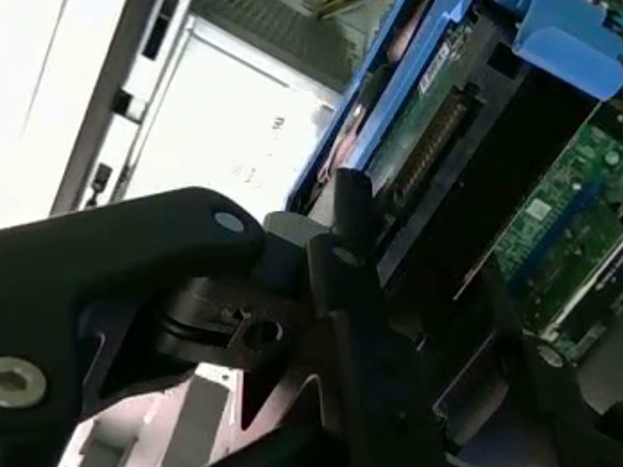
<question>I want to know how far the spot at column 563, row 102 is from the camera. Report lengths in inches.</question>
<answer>around 4.9 inches</answer>
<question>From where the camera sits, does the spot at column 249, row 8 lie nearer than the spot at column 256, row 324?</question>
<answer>no</answer>
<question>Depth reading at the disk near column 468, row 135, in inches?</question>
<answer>around 5.1 inches</answer>
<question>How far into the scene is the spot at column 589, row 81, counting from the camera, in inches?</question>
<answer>around 4.7 inches</answer>
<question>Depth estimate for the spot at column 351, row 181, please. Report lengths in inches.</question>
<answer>around 5.7 inches</answer>
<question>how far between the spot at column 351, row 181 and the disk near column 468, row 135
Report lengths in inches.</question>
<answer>around 1.1 inches</answer>
